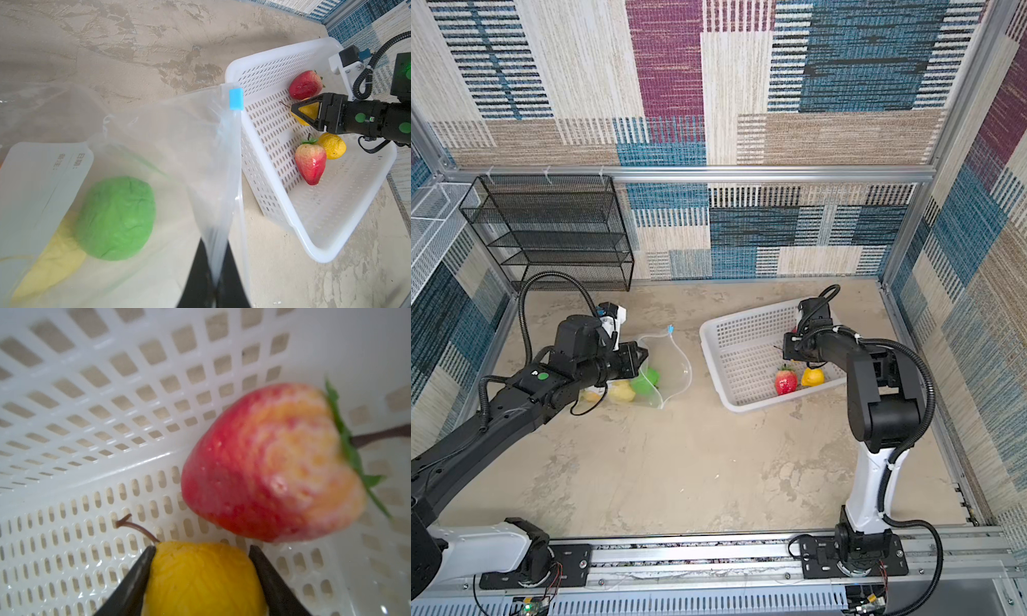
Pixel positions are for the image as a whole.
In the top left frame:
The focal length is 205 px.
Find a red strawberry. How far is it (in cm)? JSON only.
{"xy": [305, 85], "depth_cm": 44.7}
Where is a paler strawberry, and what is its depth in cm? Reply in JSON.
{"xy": [311, 163], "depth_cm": 37.5}
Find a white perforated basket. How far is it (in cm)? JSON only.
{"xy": [275, 53], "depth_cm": 32.3}
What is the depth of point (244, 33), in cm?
47.5
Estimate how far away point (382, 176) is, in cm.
36.2
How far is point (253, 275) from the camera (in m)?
0.304
